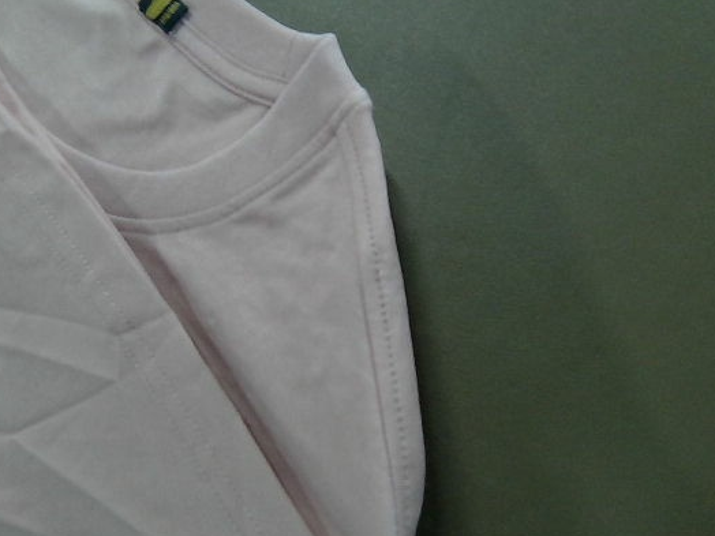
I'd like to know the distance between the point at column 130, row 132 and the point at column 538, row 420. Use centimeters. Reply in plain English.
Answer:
The distance of the point at column 130, row 132 from the point at column 538, row 420 is about 16.1 cm.
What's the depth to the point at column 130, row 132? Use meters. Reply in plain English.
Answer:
In camera coordinates, the point at column 130, row 132 has a depth of 0.211 m.
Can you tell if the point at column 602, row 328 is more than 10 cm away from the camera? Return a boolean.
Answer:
true
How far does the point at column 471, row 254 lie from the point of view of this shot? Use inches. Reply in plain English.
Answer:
Looking through the camera, the point at column 471, row 254 is about 7.7 in away.
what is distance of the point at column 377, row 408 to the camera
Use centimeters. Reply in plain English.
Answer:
Along the camera's viewing axis, the point at column 377, row 408 is 18.9 cm out.
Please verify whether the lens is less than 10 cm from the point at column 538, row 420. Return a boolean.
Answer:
false
